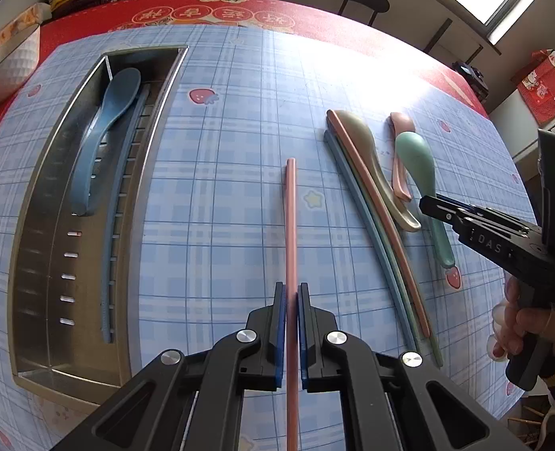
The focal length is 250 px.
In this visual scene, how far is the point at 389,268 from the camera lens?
178mm

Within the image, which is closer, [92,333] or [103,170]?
[92,333]

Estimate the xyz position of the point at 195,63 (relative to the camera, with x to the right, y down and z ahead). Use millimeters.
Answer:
(-95, -182, 224)

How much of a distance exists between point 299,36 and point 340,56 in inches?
2.87

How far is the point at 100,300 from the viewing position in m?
0.126

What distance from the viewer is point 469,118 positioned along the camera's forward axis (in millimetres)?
363

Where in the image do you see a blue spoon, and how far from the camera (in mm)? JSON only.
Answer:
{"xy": [90, 148], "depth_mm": 141}

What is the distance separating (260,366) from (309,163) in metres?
0.170

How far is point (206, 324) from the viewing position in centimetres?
14.0

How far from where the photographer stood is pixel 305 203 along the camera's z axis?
187 mm

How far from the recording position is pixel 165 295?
0.140 m

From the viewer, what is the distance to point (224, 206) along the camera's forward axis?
0.171 metres

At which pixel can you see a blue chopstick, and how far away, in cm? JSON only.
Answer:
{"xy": [108, 241], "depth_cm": 13.9}

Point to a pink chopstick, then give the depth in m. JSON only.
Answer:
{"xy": [291, 220], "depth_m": 0.149}

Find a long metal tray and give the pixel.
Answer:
[36, 220]

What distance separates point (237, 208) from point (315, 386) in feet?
0.437

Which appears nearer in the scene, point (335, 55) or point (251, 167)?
point (251, 167)

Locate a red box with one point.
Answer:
(552,84)

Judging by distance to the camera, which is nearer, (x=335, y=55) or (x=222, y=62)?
(x=222, y=62)

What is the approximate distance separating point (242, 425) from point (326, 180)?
19.7 centimetres

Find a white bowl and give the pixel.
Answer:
(8,68)

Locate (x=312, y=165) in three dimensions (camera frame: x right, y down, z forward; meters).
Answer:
(0.030, -0.051, 0.203)

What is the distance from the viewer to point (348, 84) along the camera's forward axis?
0.269 m
